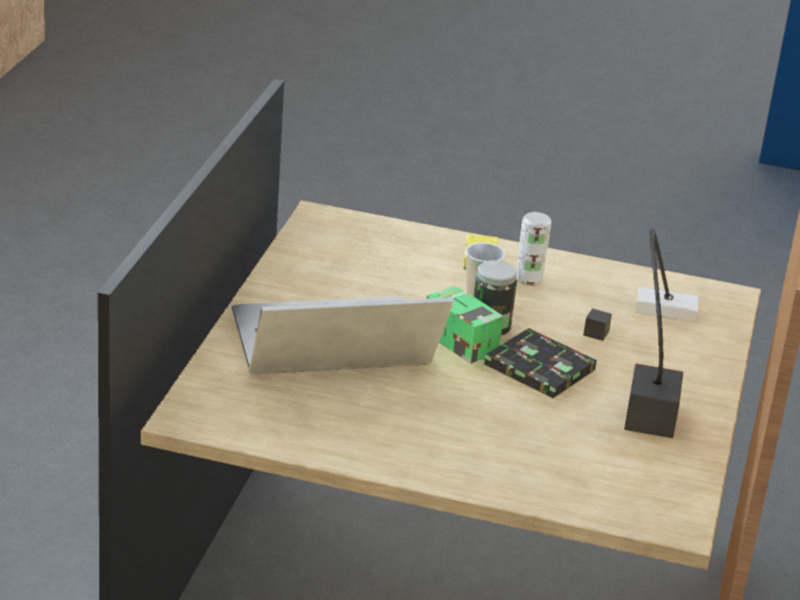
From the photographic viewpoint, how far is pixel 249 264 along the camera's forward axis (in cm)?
364.5

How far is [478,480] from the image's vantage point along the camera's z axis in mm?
2958

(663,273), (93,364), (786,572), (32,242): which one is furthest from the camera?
(32,242)

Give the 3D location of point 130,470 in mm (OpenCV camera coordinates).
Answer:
(-460, 291, 3158)

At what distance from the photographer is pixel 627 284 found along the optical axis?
354.5 centimetres

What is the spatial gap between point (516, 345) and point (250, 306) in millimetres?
485

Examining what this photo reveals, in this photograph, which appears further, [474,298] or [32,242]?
[32,242]

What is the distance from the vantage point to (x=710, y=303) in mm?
3507

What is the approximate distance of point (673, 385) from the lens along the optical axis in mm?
3110

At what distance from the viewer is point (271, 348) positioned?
10.197ft

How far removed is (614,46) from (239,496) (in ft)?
9.337

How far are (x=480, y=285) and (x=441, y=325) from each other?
7.39 inches

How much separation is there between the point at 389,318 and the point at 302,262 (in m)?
0.474

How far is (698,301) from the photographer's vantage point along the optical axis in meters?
3.458

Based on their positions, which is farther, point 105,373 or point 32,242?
point 32,242

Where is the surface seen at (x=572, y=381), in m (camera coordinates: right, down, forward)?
(0.299, 0.141, 3.213)

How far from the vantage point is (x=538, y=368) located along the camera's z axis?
321.8 cm
